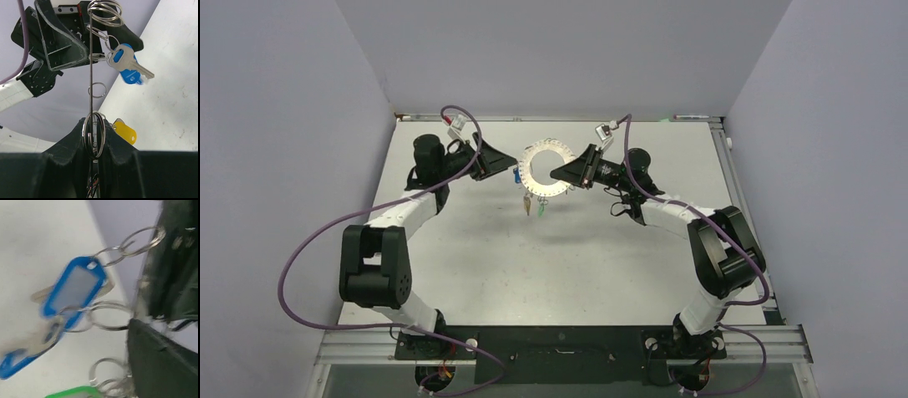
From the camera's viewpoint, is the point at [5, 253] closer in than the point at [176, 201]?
no
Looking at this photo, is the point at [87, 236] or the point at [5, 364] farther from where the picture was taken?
the point at [87, 236]
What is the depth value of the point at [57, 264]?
23.3 inches
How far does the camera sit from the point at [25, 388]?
17.5 inches
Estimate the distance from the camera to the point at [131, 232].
34.4 inches
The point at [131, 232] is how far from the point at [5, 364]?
22.0 inches
